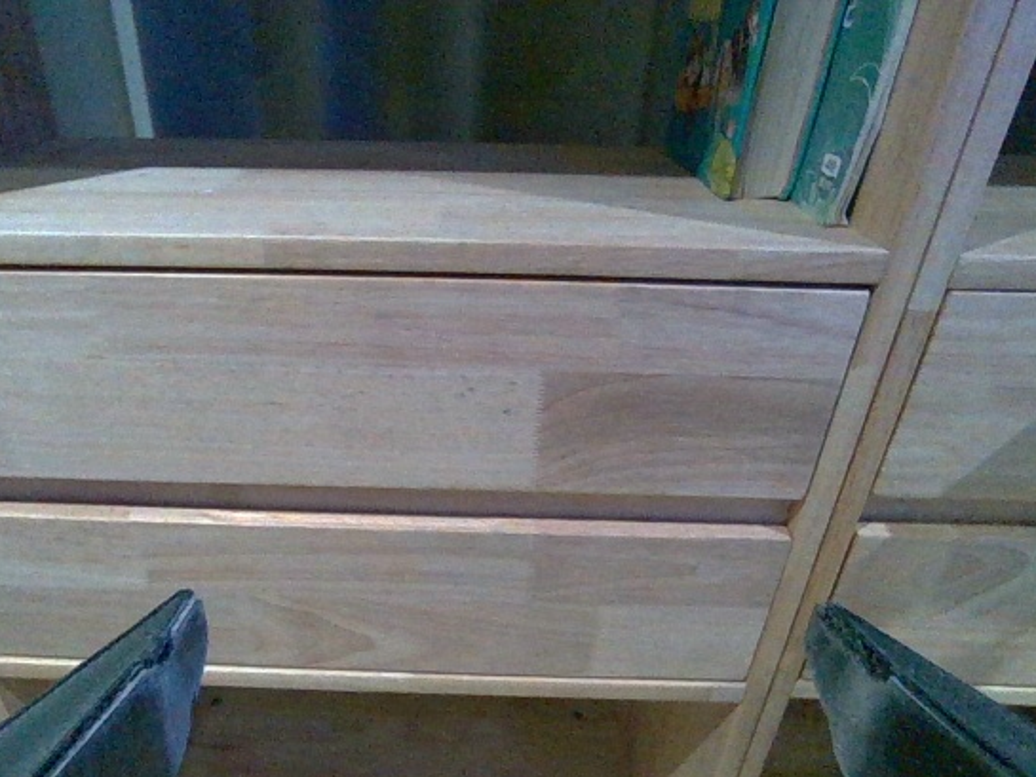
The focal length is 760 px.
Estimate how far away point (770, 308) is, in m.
0.39
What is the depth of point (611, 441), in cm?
44.3
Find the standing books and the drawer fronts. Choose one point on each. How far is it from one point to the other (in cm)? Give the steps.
Standing books: pixel (780, 97), depth ≈ 43.5 cm
Drawer fronts: pixel (364, 380), depth ≈ 42.9 cm
Gap across the image ≈ 29.1 cm
Depth gap = 43.5 − 42.9 = 0.6 cm
Total distance = √(gap across the image² + depth gap²) = √(29.1² + 0.6²) = 29.1 cm
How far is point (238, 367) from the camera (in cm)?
42.9
